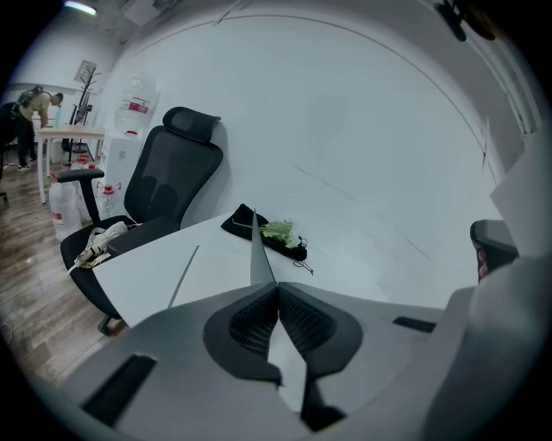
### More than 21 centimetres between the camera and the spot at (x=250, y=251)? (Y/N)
Y

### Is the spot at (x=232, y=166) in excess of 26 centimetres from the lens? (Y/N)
Y

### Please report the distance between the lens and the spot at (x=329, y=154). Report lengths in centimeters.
53.2

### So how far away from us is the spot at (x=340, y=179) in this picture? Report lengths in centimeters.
55.0

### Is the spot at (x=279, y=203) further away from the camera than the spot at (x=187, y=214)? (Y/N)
N

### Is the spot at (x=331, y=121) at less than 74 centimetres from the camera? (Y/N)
Y

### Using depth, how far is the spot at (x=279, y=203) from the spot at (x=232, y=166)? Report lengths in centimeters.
31.0

